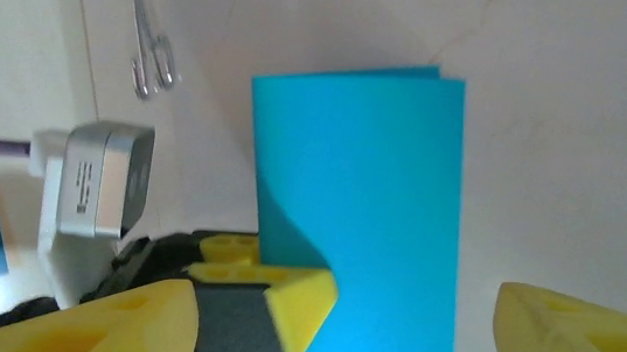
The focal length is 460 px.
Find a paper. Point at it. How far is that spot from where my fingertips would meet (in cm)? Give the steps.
Where the fingertips would meet: at (346, 302), depth ≈ 9.4 cm
Paper: at (371, 209), depth ≈ 19.8 cm
Forward = object depth - fingertip depth = 19.8 - 9.4 = 10.4 cm
Right of the fingertips ≈ 1.2 cm
Down from the fingertips ≈ -0.3 cm
Straight-line distance = √(forward² + right² + down²) = √(10.4² + 1.2² + (-0.3)²) = 10.5 cm
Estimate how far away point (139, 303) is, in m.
0.081
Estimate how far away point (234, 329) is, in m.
0.175
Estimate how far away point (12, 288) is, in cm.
62.7
